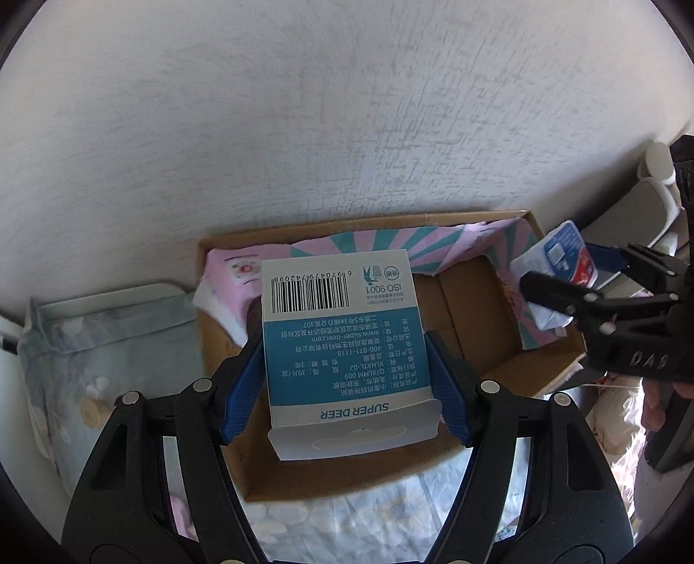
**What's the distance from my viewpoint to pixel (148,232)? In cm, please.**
12.4 centimetres

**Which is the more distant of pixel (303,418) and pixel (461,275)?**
pixel (461,275)

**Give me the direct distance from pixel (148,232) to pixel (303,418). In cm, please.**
13.3 centimetres

